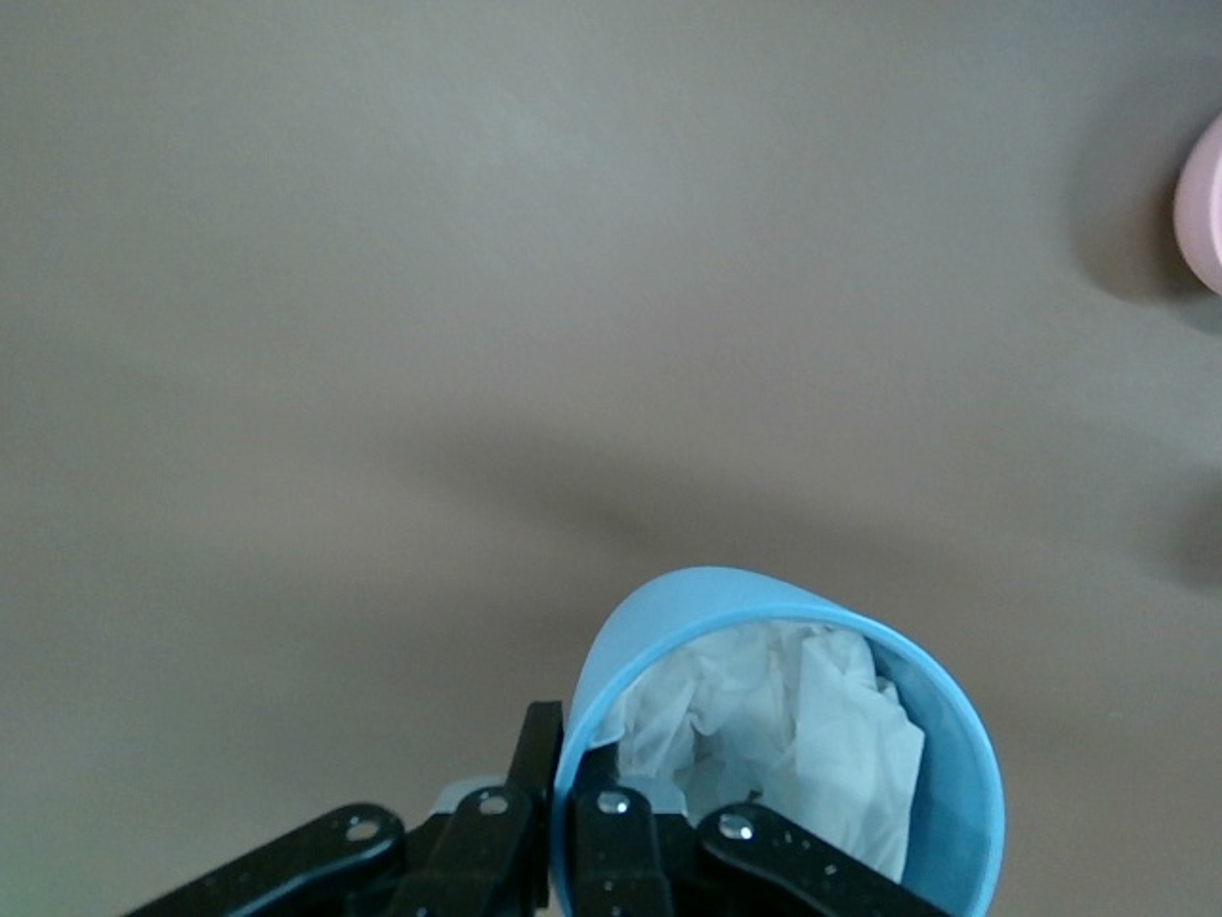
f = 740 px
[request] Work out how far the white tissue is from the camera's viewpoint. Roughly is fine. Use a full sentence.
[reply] Measured from the camera, the white tissue is 0.14 metres away.
